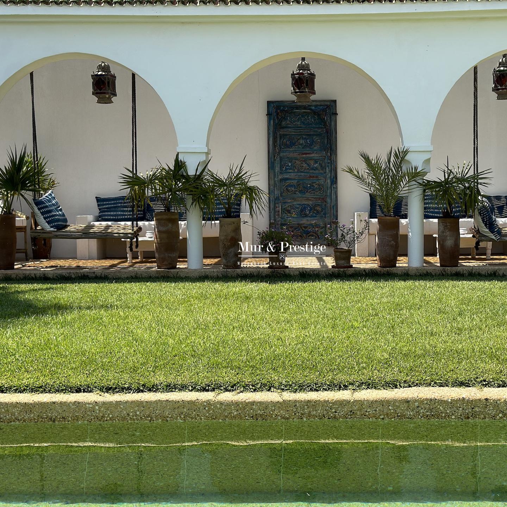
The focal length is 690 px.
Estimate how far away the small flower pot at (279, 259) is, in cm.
927.3
